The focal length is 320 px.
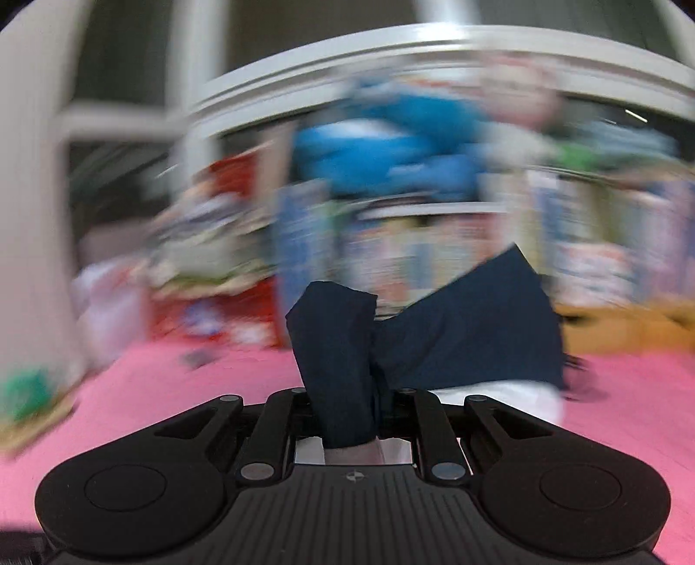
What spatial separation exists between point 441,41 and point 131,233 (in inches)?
30.73

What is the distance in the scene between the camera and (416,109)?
1.408 feet

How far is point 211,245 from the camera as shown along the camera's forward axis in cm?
50.3

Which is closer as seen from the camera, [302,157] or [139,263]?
[302,157]

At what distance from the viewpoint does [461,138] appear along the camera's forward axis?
1.432ft

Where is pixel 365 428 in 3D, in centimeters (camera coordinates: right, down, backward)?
(0.3, 3.9, -9.7)

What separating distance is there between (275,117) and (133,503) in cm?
81.3

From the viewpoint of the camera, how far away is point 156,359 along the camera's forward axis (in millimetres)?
546

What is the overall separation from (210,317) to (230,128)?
496 millimetres

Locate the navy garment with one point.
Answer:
(456, 330)

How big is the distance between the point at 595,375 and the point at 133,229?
0.92 metres

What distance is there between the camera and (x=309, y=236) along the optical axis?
0.52 m

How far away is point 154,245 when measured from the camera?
651mm

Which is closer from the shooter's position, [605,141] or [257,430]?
[257,430]

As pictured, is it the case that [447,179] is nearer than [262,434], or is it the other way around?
[262,434]

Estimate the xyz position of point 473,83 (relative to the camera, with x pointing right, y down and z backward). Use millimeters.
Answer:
(217, -399, -470)

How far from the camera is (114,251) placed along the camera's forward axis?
1.851ft

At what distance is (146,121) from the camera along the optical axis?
0.58m
